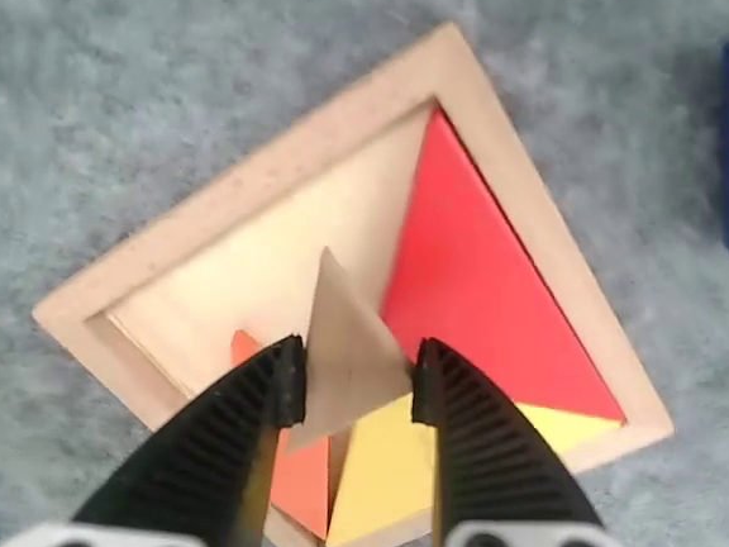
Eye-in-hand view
> The point at [43, 226] — depth?
139 millimeters.
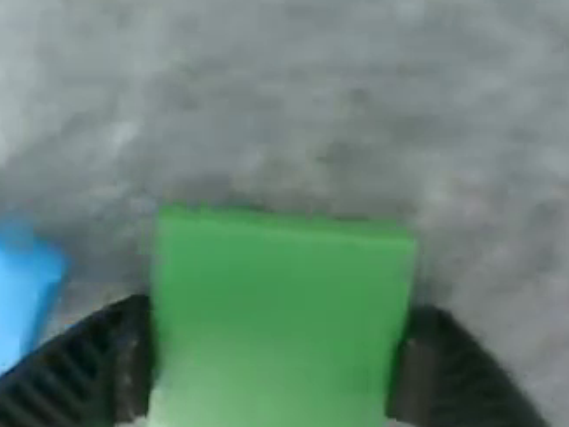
> The green square @ [280, 330] — depth?
114 millimeters.
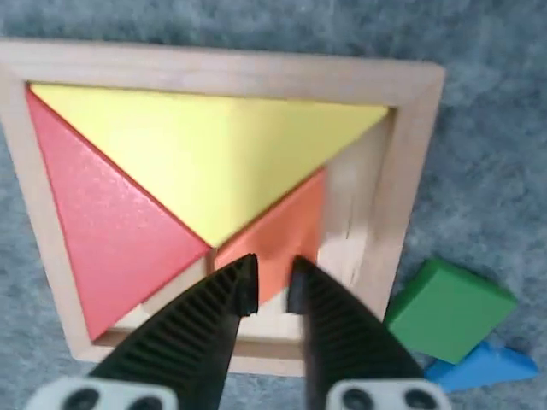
> The orange triangle @ [285, 231] — depth?
126 millimeters.
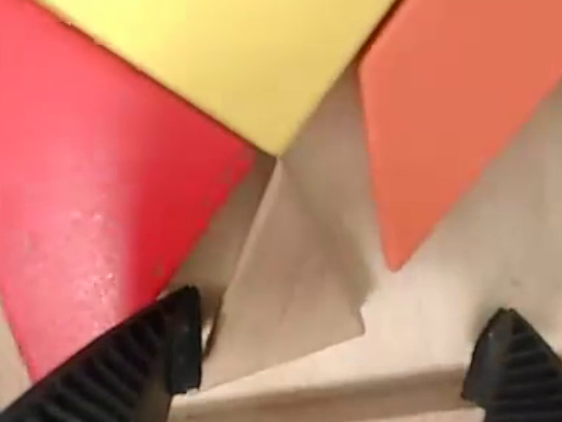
> The orange parallelogram @ [478, 61] — depth?
97 millimeters.
